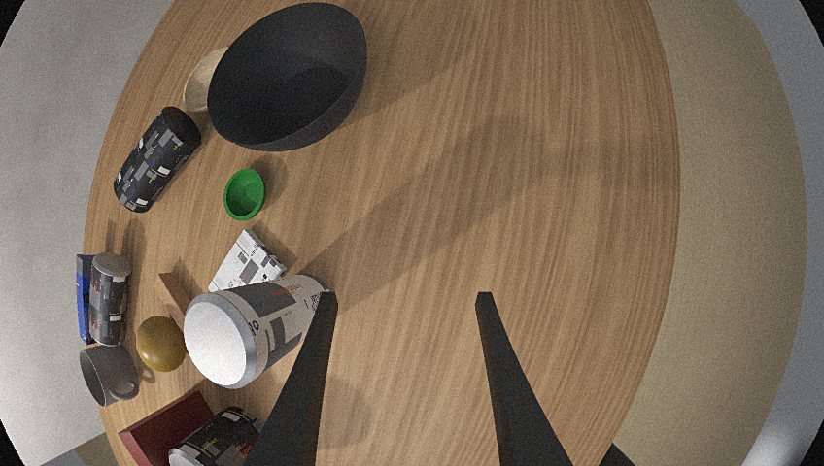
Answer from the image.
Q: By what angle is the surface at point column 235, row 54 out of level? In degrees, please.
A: roughly 83 degrees
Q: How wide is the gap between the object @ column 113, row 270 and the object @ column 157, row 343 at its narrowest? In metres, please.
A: roughly 0.075 m
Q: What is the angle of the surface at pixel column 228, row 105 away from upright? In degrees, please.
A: roughly 16 degrees
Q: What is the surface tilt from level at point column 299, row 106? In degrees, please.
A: roughly 0 degrees
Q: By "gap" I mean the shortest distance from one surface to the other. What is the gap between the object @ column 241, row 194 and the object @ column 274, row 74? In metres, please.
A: roughly 0.028 m
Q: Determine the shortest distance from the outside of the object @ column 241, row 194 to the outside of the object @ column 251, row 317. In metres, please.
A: roughly 0.067 m
